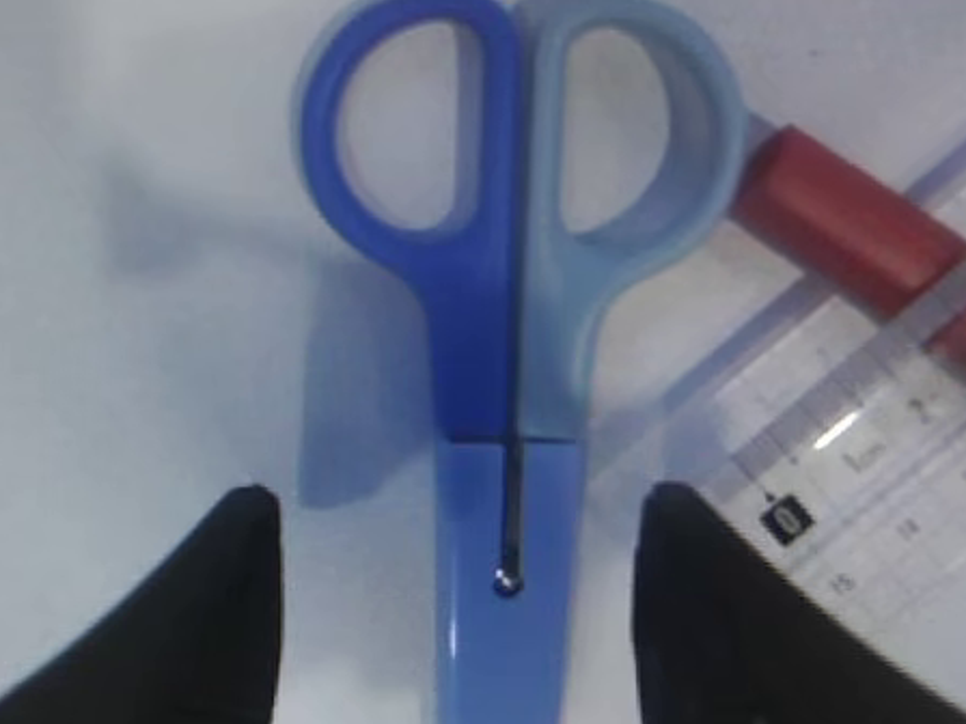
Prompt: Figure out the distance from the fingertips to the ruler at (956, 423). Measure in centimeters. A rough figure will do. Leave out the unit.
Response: 6

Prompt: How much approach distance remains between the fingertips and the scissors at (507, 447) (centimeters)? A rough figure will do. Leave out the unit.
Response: 1

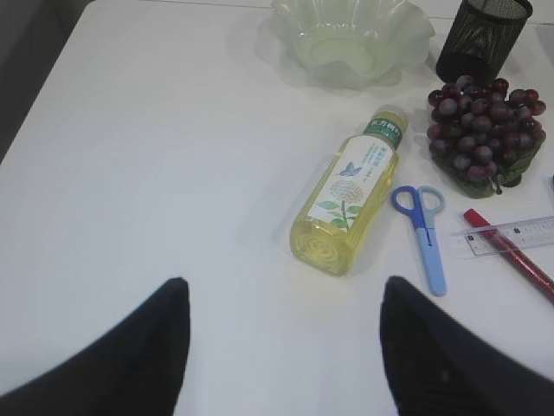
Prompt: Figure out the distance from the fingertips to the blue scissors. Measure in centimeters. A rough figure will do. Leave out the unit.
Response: 33

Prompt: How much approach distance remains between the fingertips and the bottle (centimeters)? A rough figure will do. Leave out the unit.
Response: 24

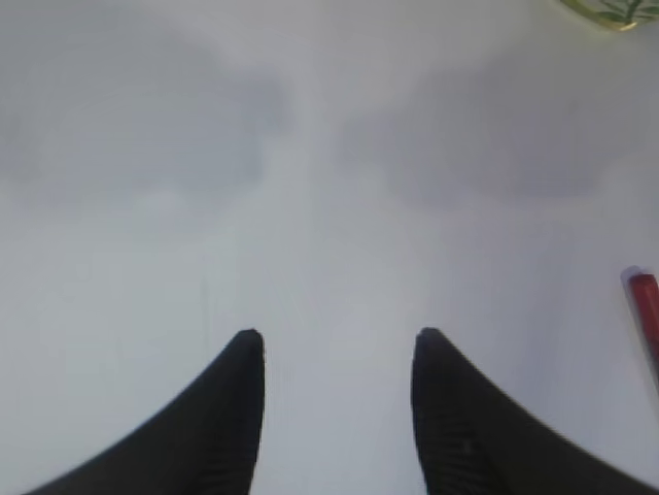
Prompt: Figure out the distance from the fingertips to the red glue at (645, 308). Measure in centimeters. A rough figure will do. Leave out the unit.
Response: 21

